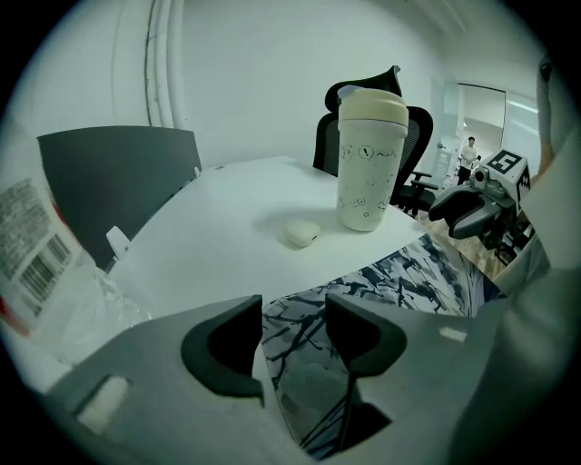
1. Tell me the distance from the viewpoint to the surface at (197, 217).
About 25.5 cm
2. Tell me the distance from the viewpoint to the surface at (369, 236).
About 18.7 cm
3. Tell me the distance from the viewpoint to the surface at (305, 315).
About 10.8 cm
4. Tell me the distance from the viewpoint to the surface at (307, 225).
About 18.9 cm
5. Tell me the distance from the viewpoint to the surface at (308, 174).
About 46.9 cm
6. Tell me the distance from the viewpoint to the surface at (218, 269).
About 15.0 cm
